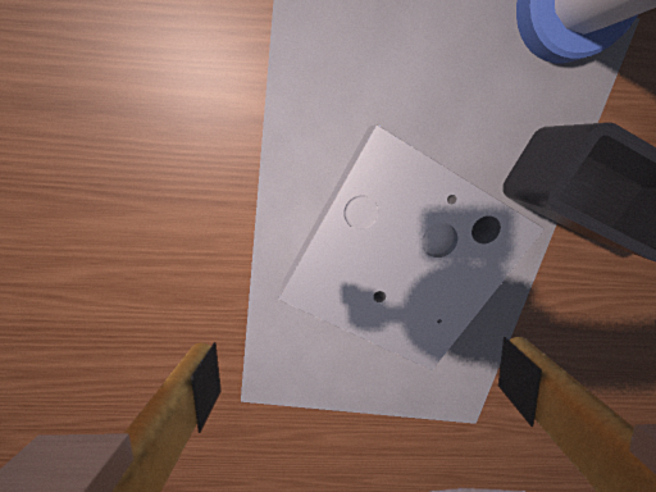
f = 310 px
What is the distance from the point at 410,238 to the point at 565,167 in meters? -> 0.123
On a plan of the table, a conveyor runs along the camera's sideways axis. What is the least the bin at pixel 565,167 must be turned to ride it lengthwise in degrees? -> 24
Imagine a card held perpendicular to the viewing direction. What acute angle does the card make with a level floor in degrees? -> 19
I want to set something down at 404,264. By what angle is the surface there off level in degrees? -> 0
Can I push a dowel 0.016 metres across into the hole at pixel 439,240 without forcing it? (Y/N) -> Y.
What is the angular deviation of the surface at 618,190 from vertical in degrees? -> 90
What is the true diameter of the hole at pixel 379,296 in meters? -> 0.012
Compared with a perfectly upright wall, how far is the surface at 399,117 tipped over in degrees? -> 90
